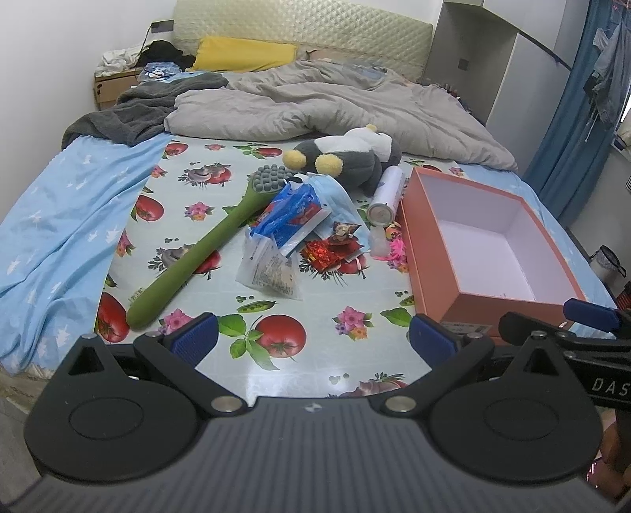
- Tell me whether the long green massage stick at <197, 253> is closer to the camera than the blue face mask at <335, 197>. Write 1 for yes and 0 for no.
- 1
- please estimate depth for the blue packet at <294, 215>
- 47.4 centimetres
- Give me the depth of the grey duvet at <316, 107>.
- 78.6 centimetres
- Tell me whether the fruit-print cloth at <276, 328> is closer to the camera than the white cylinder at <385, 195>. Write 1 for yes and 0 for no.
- 1
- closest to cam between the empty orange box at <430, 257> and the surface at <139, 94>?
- the empty orange box at <430, 257>
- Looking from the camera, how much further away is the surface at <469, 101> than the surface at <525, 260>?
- 136.4 centimetres
